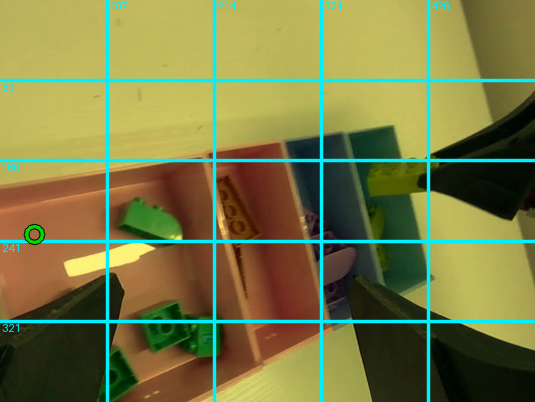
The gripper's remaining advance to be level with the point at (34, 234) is 0.106 meters.
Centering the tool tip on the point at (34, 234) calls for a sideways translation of 0.152 meters to the left.
